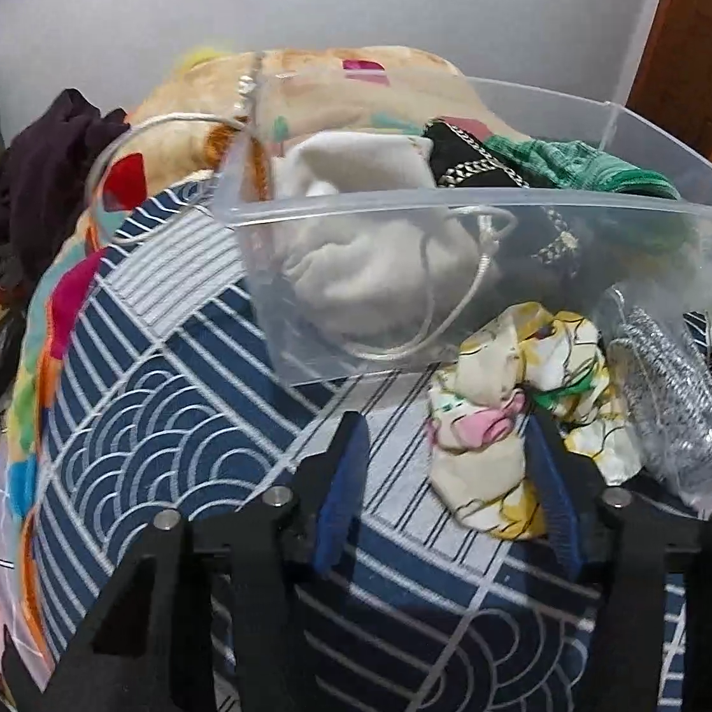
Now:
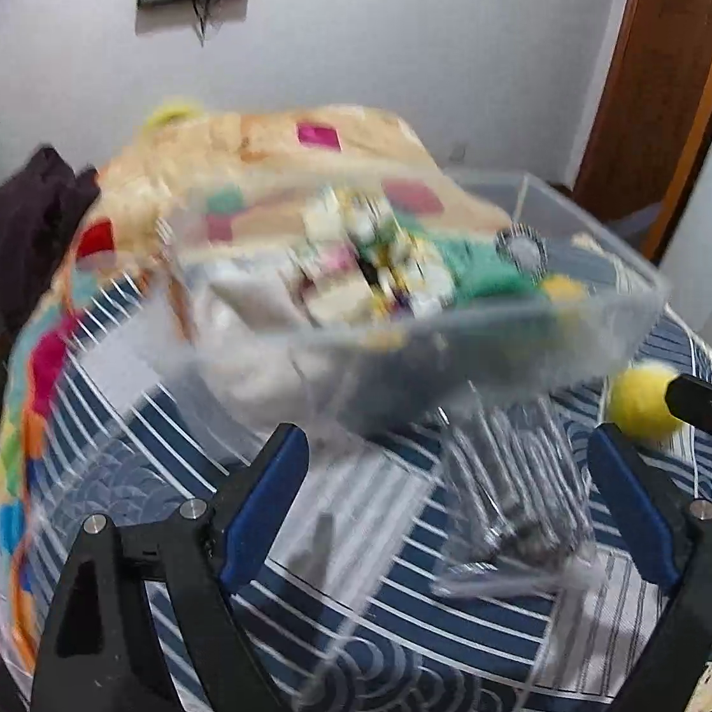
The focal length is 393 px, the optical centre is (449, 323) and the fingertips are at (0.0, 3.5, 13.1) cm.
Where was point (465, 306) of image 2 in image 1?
[608, 192]
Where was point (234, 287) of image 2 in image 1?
[339, 149]
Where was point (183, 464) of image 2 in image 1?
[242, 390]
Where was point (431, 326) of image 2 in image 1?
[584, 203]
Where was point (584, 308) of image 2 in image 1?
[708, 220]
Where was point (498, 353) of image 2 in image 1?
[623, 265]
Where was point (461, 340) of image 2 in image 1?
[604, 232]
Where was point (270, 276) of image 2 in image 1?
[389, 136]
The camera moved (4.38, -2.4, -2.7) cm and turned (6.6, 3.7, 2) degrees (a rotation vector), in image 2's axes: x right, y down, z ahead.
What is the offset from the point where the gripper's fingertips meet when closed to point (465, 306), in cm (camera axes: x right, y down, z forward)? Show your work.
Match in image 1: (608, 192)
Lens distortion: too large to triangulate
Estimated depth ≈ 17.3 cm
Right of the camera = (x - centre x) · depth / focal length = (465 - 449) · 17.3 / 393 = 0.7 cm
Down from the camera = (y - centre y) · depth / focal length = (306 - 323) · 17.3 / 393 = -0.7 cm
From the fingertips = (right, down, depth) - fingertips = (0.7, -0.7, 17.3) - (0.0, 3.5, 13.1) = (0.7, -4.2, 4.2) cm
Between the fingers? no
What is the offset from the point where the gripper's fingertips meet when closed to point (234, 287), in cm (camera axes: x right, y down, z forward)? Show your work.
Match in image 1: (339, 149)
Lens distortion: too large to triangulate
Estimated depth ≈ 14.7 cm
Right of the camera ≈ -9.1 cm
Down from the camera ≈ -1.5 cm
From the fingertips = (right, down, depth) - fingertips = (-9.1, -1.5, 14.7) - (0.0, 3.5, 13.1) = (-9.1, -5.0, 1.6) cm
Between the fingers? no
